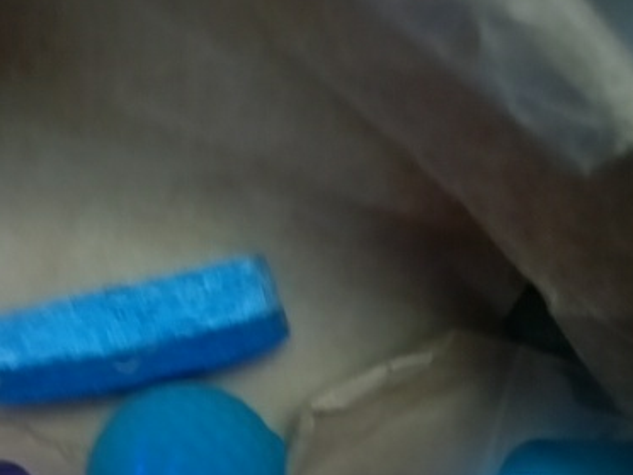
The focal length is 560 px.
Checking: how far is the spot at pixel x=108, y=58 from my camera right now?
12.4 cm
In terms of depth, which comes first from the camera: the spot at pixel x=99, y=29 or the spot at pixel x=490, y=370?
the spot at pixel x=99, y=29
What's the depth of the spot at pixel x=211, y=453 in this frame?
9.9 cm
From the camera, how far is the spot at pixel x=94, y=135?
13.3 cm
